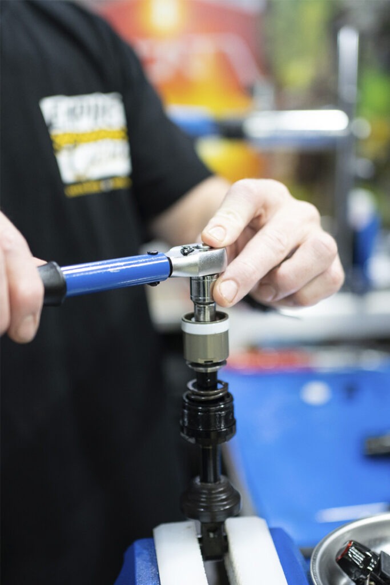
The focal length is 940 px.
the shock absorber shaft at column 209, row 417 width, estimated: 39 mm
Euclidean distance the blue torque wrench at column 129, row 270 to the shock absorber shaft at column 209, row 417: 137 mm
the shock absorber shaft at column 209, row 417 z-depth: 744 mm
